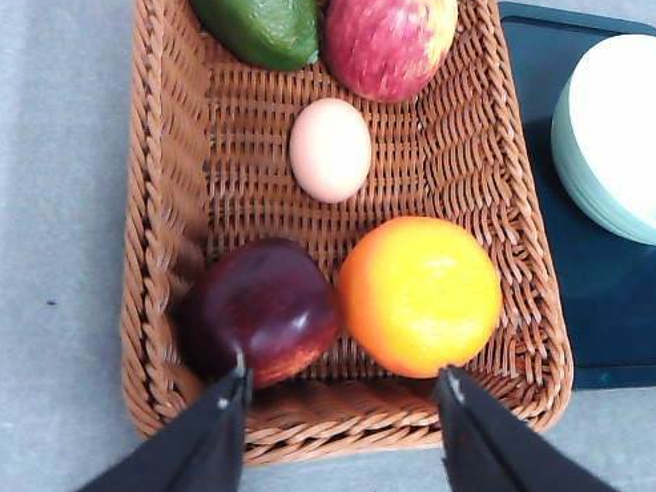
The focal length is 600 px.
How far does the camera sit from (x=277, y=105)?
0.349 meters

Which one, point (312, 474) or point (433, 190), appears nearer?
point (312, 474)

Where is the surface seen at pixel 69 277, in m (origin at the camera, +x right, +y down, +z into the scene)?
(-0.125, 0.015, 0.301)

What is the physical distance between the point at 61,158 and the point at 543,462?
0.297 metres

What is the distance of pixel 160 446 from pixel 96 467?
0.209 m

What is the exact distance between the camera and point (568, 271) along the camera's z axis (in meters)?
0.373

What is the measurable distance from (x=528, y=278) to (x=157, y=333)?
0.176 meters

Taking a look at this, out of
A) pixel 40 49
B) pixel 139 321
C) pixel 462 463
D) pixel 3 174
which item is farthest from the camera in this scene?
pixel 40 49

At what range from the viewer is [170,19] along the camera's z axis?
0.996 ft

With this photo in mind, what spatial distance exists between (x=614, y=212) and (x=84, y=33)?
1.037 feet

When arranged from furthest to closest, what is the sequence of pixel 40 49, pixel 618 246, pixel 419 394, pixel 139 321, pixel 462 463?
pixel 618 246 > pixel 40 49 > pixel 419 394 > pixel 139 321 > pixel 462 463

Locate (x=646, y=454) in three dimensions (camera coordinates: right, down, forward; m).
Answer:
(0.184, 0.121, 0.347)

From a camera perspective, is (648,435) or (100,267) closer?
(100,267)

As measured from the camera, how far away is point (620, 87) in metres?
0.395

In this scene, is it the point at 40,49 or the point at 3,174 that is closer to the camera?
the point at 3,174

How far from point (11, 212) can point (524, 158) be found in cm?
26.2

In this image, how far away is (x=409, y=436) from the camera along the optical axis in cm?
24.9

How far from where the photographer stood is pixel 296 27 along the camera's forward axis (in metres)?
0.320

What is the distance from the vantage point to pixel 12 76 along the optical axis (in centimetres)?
32.8

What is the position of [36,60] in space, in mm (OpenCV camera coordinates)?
(-157, -101, 334)

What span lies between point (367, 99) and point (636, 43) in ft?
0.591

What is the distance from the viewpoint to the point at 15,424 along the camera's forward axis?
274 mm

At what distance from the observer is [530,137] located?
1.320 feet
